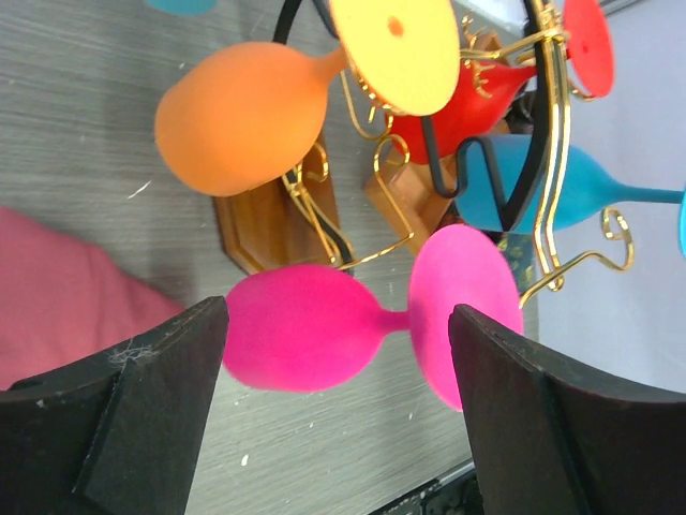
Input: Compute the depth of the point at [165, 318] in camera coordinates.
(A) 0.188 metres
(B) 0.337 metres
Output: B
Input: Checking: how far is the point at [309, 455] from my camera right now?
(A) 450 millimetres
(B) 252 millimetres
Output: A
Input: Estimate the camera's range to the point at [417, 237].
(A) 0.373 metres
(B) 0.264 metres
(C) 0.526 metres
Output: C
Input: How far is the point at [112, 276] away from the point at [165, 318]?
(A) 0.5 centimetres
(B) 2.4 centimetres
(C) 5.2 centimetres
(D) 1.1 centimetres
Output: C
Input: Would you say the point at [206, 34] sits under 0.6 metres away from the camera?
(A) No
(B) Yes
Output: B
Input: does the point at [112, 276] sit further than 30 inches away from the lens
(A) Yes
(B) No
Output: B
